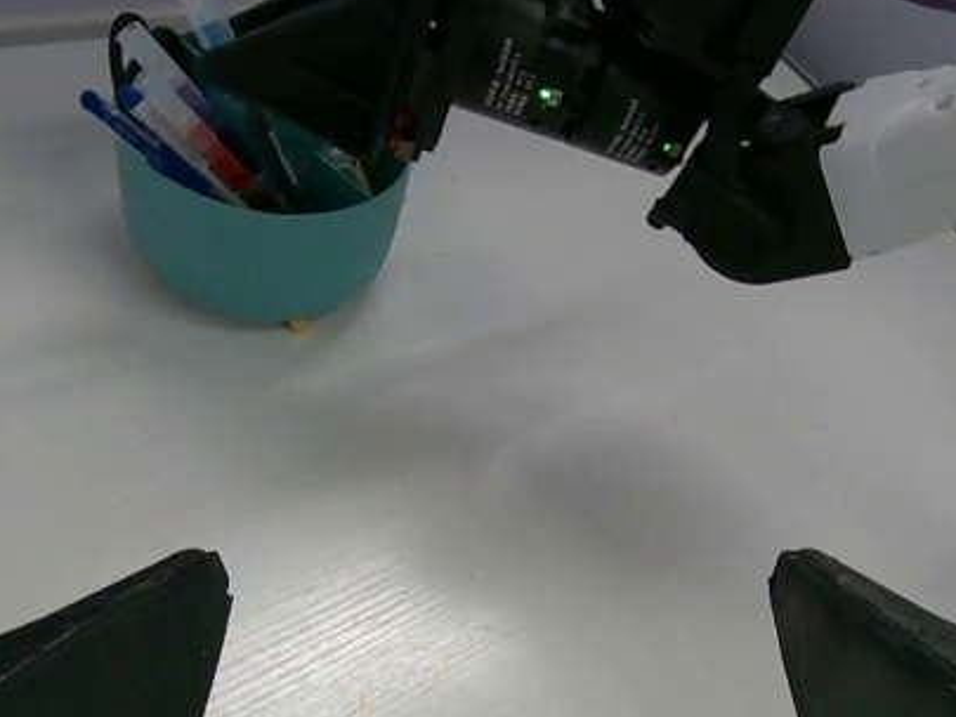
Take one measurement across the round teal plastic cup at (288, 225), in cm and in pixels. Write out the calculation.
Actual span: about 13.5 cm
Opposite edges: (132, 241), (400, 214)
Span in the image = sqrt((400 - 132)^2 + (241 - 214)^2) = 269 px
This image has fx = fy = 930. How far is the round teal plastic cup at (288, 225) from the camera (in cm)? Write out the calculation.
Depth = focal length * actual span / span in the image = 930 * 13.5 / 269 = 46.7 cm
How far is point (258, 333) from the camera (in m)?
0.501
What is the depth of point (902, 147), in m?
0.348
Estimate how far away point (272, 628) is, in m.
0.414
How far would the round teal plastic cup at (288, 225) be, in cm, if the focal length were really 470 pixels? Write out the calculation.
Depth = focal length * actual span / span in the image = 470 * 13.5 / 269 = 23.6 cm
